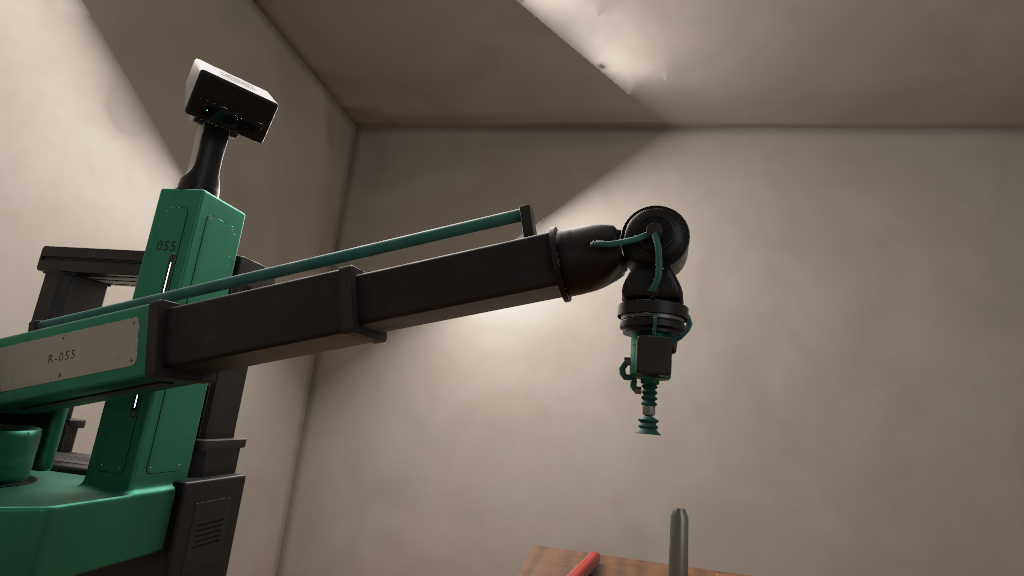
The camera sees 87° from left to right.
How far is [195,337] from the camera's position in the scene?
64.8 cm

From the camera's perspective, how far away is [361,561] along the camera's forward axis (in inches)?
87.52

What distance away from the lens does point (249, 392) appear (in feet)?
6.663

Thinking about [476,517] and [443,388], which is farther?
[443,388]

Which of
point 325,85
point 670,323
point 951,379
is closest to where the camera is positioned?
point 670,323

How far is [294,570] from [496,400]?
1.093m

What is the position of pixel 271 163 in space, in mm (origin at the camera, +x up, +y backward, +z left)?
(478, -2085, 924)

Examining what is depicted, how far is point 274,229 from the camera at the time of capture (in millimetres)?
2126

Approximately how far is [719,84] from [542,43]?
72.4 cm

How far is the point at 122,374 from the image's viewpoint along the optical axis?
653 millimetres

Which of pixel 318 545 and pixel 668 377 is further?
pixel 318 545

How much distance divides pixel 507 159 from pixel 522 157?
7.2cm

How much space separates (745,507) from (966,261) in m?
1.302

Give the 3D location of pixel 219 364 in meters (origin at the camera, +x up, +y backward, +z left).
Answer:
(-0.095, -0.671, 0.362)

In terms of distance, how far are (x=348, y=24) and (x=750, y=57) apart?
147.5cm

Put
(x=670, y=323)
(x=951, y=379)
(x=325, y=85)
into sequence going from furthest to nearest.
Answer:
(x=325, y=85) → (x=951, y=379) → (x=670, y=323)

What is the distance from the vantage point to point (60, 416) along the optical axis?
0.823 metres

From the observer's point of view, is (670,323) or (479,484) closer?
(670,323)

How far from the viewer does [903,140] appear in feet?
7.499

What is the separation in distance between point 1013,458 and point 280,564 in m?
2.841

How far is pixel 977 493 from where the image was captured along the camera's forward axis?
1939 mm

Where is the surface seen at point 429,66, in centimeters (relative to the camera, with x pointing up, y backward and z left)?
(89.9, -220.2, 33.5)

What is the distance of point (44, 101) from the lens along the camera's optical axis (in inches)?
49.27
